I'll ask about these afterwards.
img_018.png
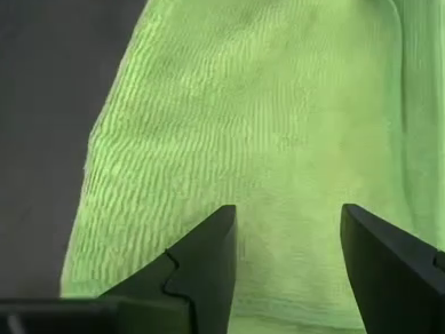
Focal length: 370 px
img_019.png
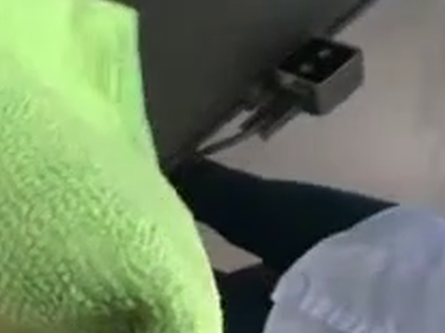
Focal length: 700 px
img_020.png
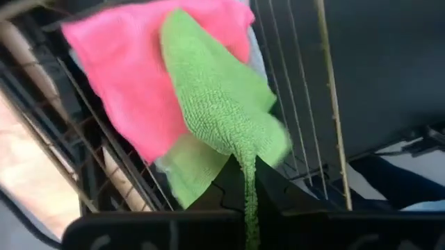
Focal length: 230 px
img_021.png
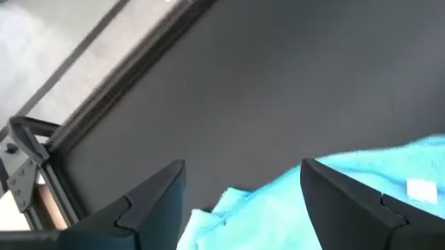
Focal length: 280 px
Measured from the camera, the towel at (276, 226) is 276 mm away.
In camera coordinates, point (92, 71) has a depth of 1594 mm.
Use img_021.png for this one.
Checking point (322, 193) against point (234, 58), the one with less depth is point (322, 193).
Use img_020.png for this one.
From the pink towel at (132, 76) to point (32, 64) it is 138 mm.
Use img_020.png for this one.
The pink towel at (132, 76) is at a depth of 197 mm.
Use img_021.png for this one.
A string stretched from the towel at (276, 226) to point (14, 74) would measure 2187 mm.
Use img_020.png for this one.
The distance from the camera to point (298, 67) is 281 mm.
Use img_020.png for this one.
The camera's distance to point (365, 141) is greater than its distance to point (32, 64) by 92 mm.
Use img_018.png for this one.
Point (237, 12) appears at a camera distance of 164 mm.
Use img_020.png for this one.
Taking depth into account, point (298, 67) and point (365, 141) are 161 mm apart.
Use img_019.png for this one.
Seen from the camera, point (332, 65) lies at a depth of 489 mm.
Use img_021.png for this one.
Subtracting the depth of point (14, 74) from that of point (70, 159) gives -1435 mm.
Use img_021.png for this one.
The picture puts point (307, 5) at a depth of 336 mm.
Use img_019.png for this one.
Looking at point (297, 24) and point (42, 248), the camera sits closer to point (42, 248).
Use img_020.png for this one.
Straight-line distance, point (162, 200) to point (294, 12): 277 mm.
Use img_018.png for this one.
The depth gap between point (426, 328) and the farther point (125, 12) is 97 mm.
